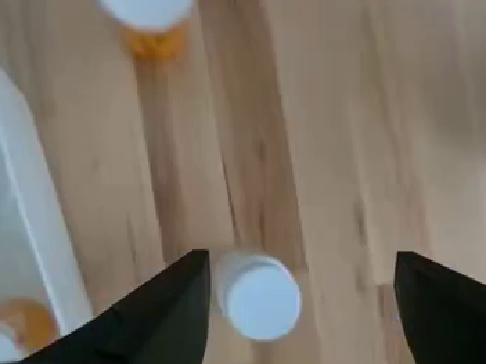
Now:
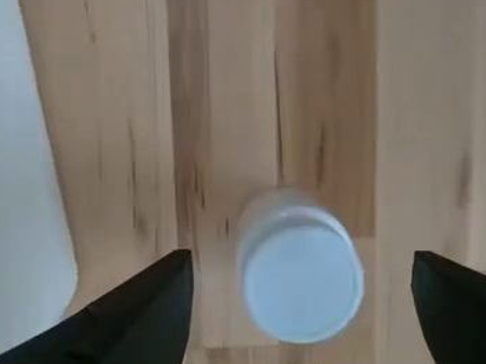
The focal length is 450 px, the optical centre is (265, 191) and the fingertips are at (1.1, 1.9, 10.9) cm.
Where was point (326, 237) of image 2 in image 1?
[275, 272]
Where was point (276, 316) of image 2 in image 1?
[251, 325]
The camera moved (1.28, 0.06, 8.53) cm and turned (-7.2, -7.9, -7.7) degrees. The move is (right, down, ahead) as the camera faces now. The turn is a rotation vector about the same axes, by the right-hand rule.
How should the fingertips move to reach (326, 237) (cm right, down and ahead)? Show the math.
Match in image 1: (275, 272)
Lens distortion: small
Without the rotation = (275, 272) rotated by (7.2, 7.9, 7.7) degrees = (330, 220)
Disparity in y = 220 - 237 = -17 px
Pixels from centre = 220 - 191 = 29 px
Depth = (focal length × move down - pixels from centre × move ahead) / disparity = (450 × 0.06 - 29 × 8.53) / (-17) = (27 - 247.37) / (-17) = -220.37 / (-17) = 13.0 cm
Right of the camera = (x - centre x) × depth / focal length = (326 - 265) × 13.0 / 450 = 1.8 cm
Down from the camera = (y - centre y) × depth / focal length = (237 - 191) × 13.0 / 450 = 1.3 cm
Offset = (right, down, depth) - fingertips = (1.8, 1.3, 13.0) - (1.1, 1.9, 10.9) = (0.7, -0.6, 2.1) cm
Between the fingers? no
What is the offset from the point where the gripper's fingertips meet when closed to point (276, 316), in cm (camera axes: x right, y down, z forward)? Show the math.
Match in image 1: (251, 325)
Lens distortion: small
Without the rotation = (251, 325) rotated by (7.2, 7.9, 7.7) degrees = (299, 267)
Disparity in y = 267 - 316 = -49 px
Pixels from centre = 267 - 191 = 76 px
Depth = (focal length × move down - pixels from centre × move ahead) / disparity = (450 × 0.06 - 76 × 8.53) / (-49) = (27 - 648.28) / (-49) = -621.28 / (-49) = 12.7 cm
Right of the camera = (x - centre x) × depth / focal length = (276 - 265) × 12.7 / 450 = 0.3 cm
Down from the camera = (y - centre y) × depth / focal length = (316 - 191) × 12.7 / 450 = 3.5 cm
Offset = (right, down, depth) - fingertips = (0.3, 3.5, 12.7) - (1.1, 1.9, 10.9) = (-0.8, 1.6, 1.8) cm
Between the fingers? no
